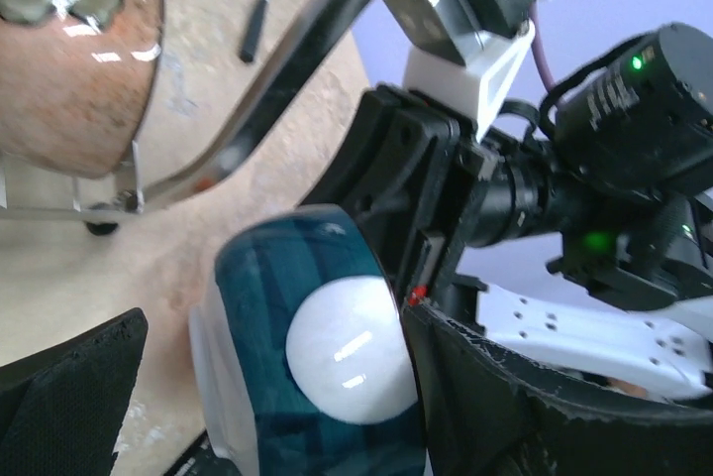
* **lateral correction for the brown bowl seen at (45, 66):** left
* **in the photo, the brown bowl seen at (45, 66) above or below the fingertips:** above
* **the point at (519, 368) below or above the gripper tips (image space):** below
